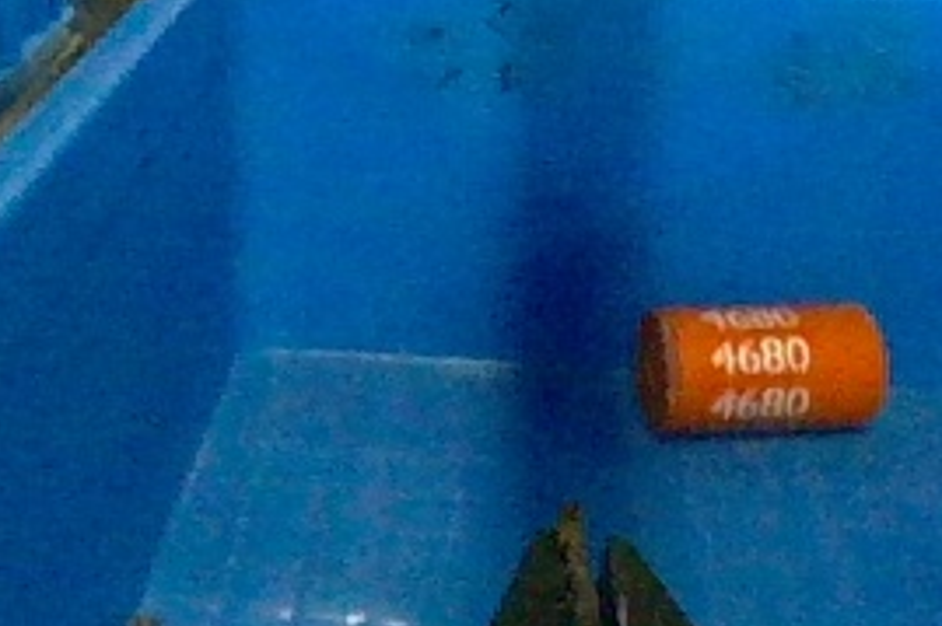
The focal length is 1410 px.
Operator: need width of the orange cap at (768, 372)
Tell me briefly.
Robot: Probably around 4.4 cm.
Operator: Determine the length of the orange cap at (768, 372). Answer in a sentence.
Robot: It's 8.6 cm long.
